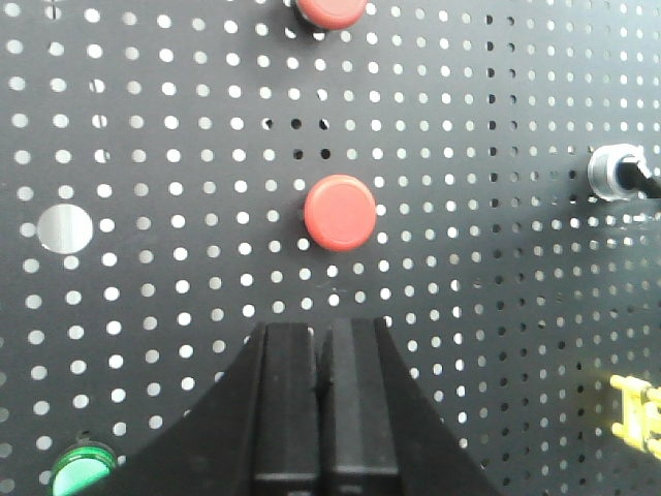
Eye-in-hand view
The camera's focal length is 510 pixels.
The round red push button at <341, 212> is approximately 0.038 metres in width.
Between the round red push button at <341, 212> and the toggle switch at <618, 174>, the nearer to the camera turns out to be the round red push button.
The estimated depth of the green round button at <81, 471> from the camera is 0.219 metres.
